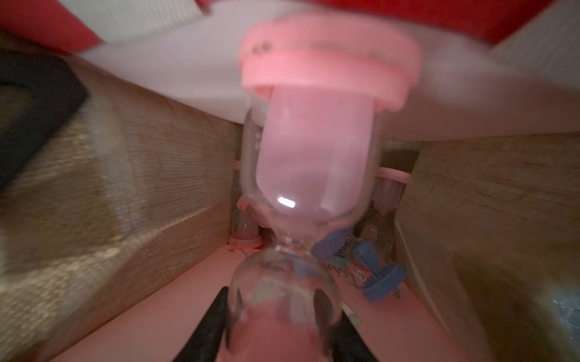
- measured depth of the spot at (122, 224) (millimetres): 112
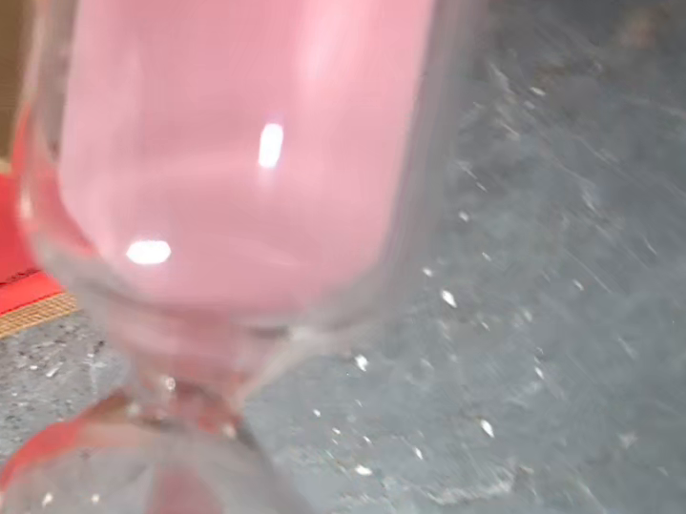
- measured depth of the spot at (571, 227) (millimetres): 352
